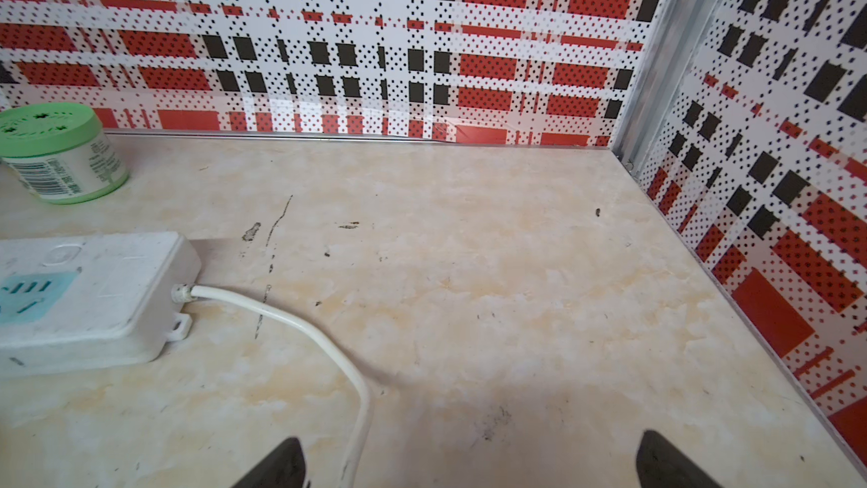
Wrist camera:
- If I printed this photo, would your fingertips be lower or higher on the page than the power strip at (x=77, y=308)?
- lower
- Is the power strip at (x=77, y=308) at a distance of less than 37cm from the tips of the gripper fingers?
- yes
